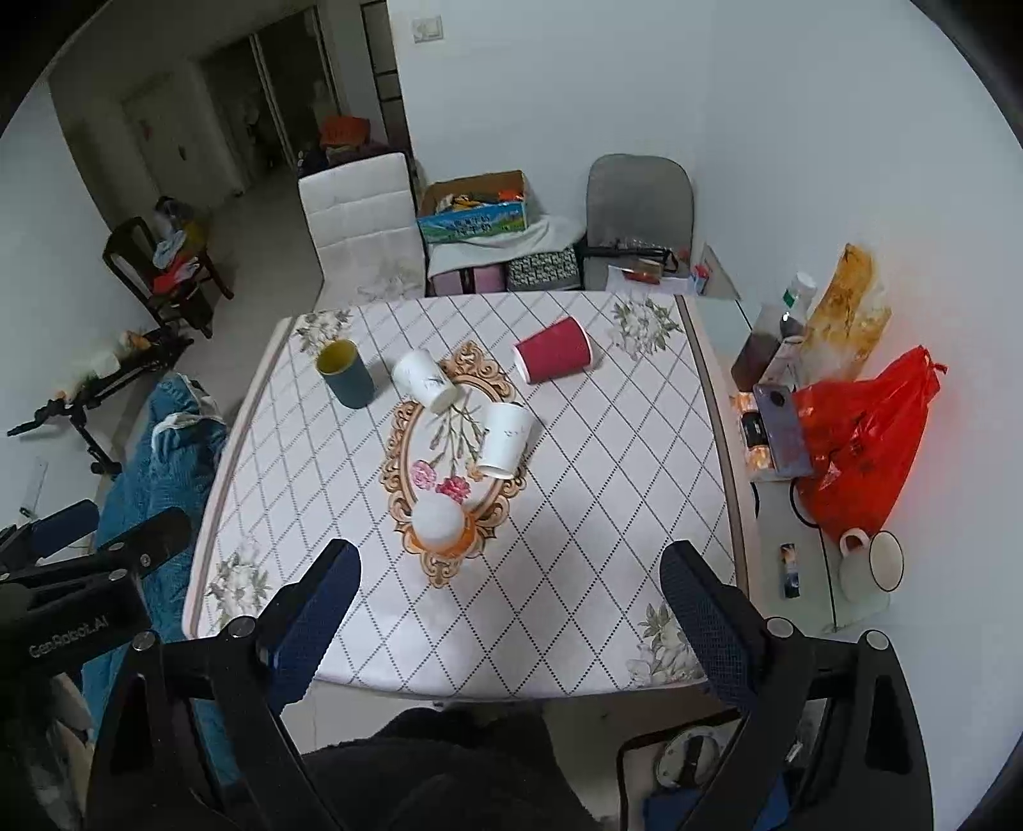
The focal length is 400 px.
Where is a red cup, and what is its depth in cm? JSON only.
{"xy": [559, 350], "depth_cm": 64.2}
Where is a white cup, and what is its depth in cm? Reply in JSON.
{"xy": [417, 376], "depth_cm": 63.7}
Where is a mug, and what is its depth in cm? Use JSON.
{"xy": [339, 362], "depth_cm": 64.4}
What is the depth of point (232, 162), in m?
2.68
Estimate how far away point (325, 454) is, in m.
0.68
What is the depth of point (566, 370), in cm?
66.9
